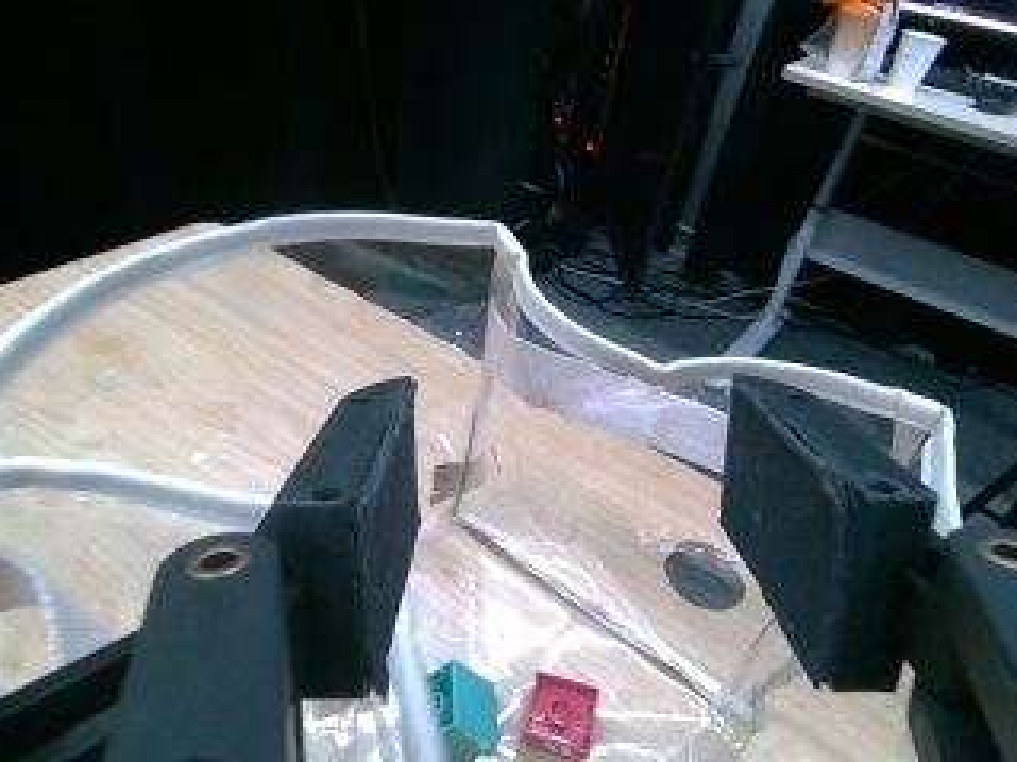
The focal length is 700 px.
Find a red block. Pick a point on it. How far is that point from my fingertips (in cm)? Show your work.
Where the fingertips would meet: pixel (570, 420), depth ~ 11.2 cm
Red block: pixel (562, 709), depth ~ 32.1 cm
Ahead = object depth - fingertip depth = 32.1 - 11.2 = 20.9 cm
Right of the fingertips ~ 1.3 cm
Down from the fingertips ~ 14.7 cm
Distance = sqrt(ahead**2 + right**2 + down**2) = sqrt(20.9**2 + 1.3**2 + 14.7**2) = 25.6 cm
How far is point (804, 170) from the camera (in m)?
1.744
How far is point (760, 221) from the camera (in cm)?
188.3
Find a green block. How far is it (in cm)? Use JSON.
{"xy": [463, 706], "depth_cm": 30.0}
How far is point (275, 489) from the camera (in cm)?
41.3
